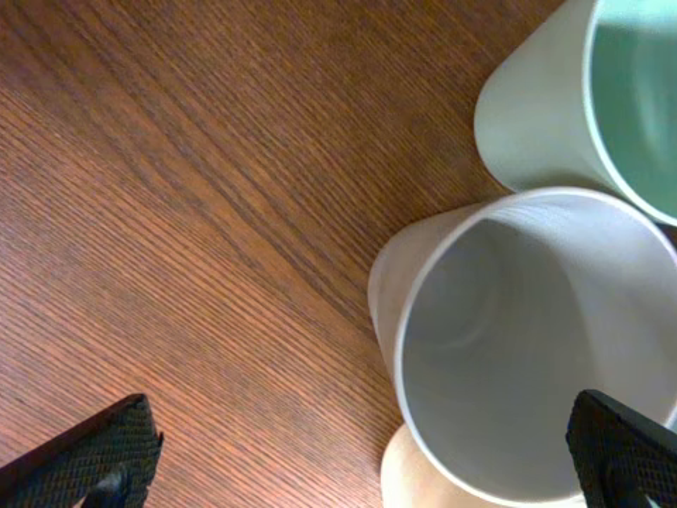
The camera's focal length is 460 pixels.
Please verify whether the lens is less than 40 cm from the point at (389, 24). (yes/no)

Yes.

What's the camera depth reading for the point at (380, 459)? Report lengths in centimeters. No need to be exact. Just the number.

19

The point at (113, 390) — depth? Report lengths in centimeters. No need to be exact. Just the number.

18

